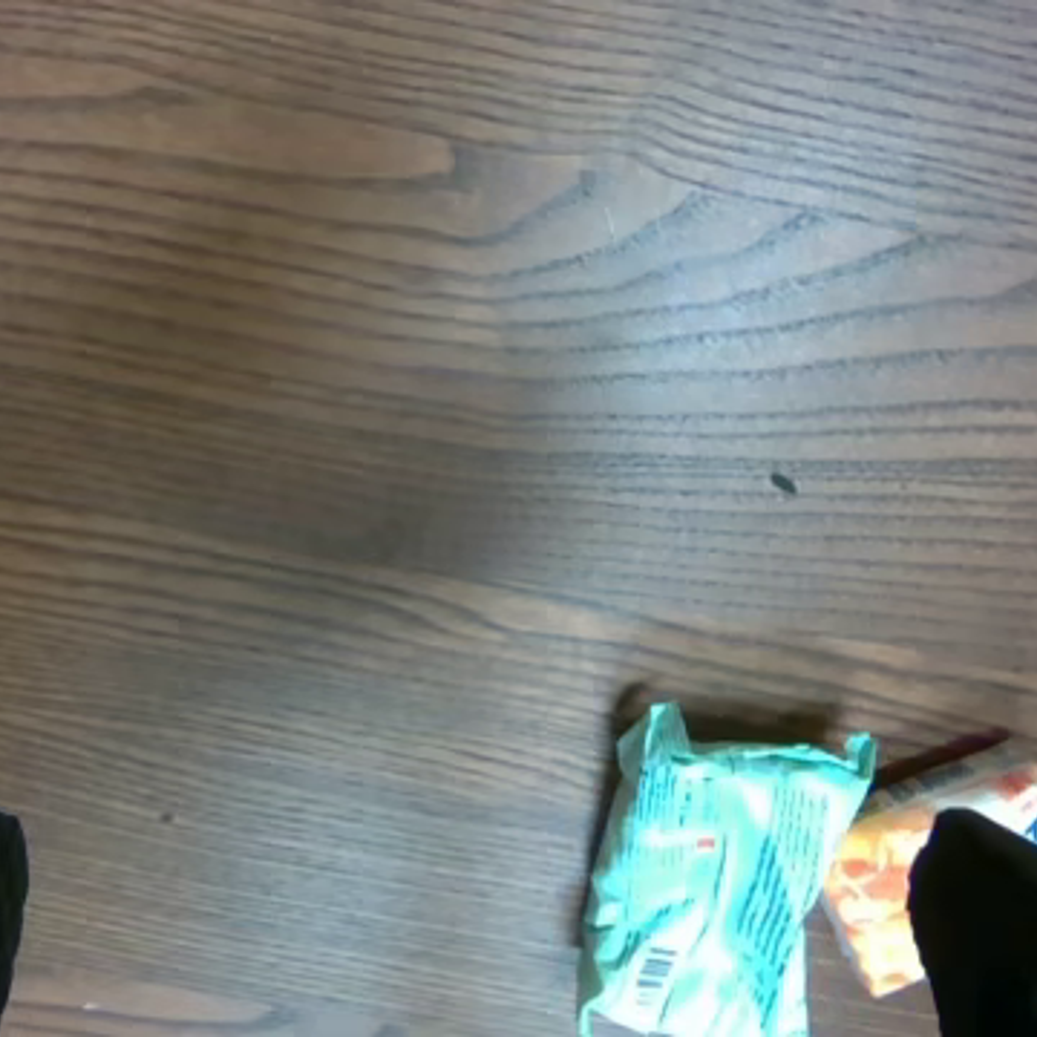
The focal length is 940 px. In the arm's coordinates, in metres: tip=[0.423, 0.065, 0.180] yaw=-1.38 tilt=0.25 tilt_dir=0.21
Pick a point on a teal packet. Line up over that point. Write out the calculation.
Teal packet: pixel (733, 810)
Where the gripper would land: (459, 504)
Gap right in the picture ≈ 0.080 m
Gap up in the picture ≈ -0.084 m
Picture right, in the arm's axes = (cos(yaw), sin(yaw)) = (cos(-1.38), sin(-1.38)) = (0.190, -0.982)
Picture up, in the arm's axes = (-sin(yaw), cos(yaw)) = (0.982, 0.190)
Move = gap right × picture right + gap up × picture up = 0.080 × (0.190, -0.982) + (-0.084) × (0.982, 0.190) = (-0.067, -0.095) m
Target = tip + move = (0.423, 0.065) + (-0.067, -0.095) = (0.356, -0.030) m
Distance to move = √((-0.067)² + (-0.095)²) = 0.116 m
Already lined up (within 0.02 m)? 0.116 ≥ 0.02, so no
